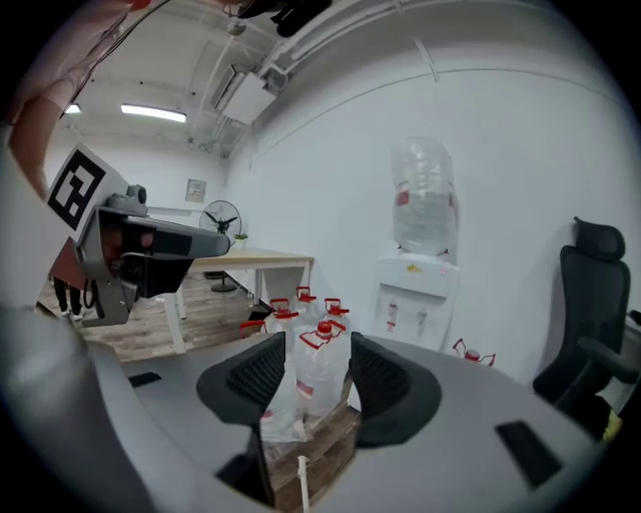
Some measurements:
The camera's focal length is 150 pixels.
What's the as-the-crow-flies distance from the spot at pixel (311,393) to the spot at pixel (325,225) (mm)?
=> 970mm
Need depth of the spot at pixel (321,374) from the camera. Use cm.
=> 51.0cm
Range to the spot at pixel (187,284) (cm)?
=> 204.2cm
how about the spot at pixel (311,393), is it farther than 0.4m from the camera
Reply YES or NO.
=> YES
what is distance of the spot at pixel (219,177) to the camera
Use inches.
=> 117.7in
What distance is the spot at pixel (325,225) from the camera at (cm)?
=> 105.4cm
